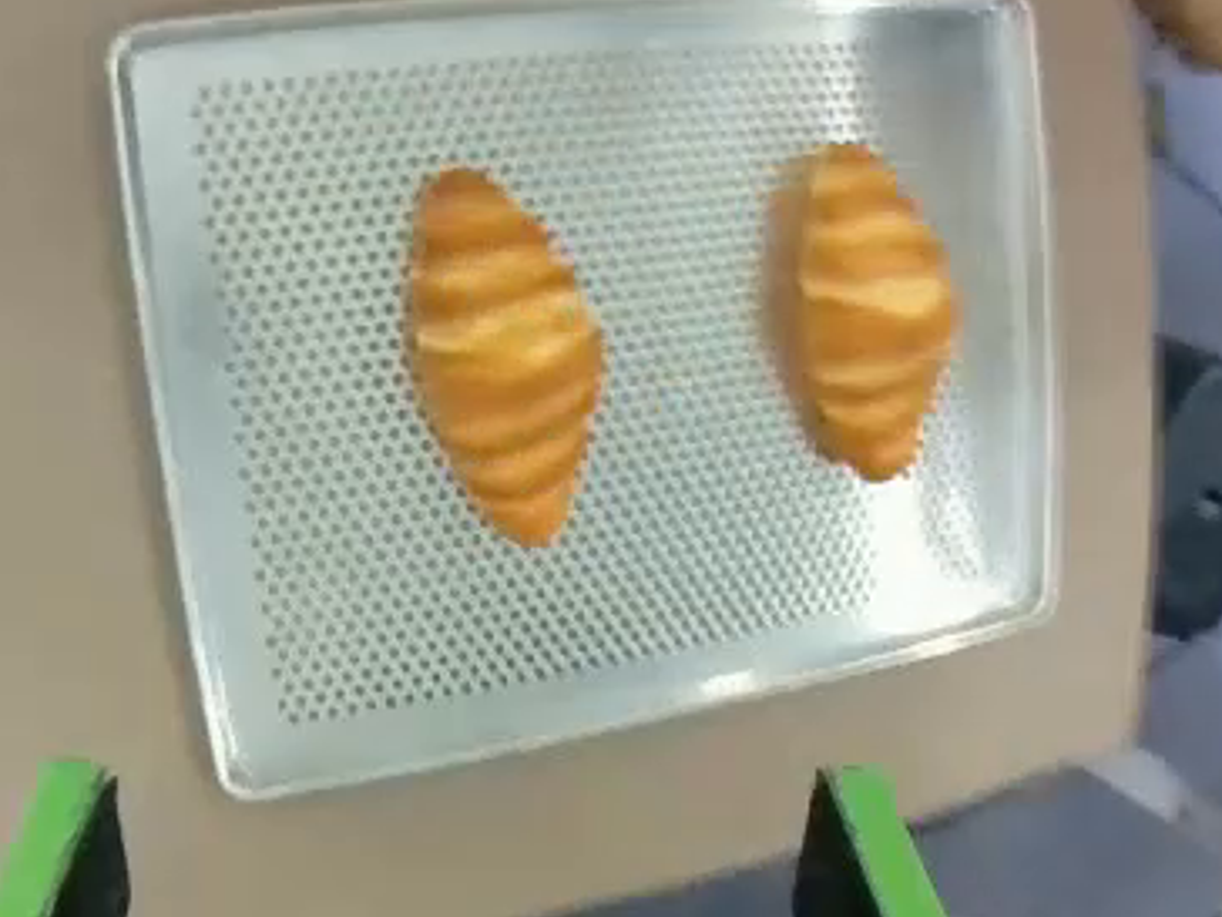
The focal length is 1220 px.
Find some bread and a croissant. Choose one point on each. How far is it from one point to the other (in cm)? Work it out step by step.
Bread: pixel (501, 327), depth ≈ 43.4 cm
Croissant: pixel (874, 280), depth ≈ 46.8 cm
Offset across the image ≈ 15.3 cm
Depth offset = 46.8 - 43.4 = 3.4 cm
Straight-line distance = √(offset across the image² + depth offset²) = √(15.3² + 3.4²) = 15.7 cm
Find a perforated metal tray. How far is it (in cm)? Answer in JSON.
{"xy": [374, 633], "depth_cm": 49.0}
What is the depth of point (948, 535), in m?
0.55
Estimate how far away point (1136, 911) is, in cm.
186.8
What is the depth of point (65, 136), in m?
0.43
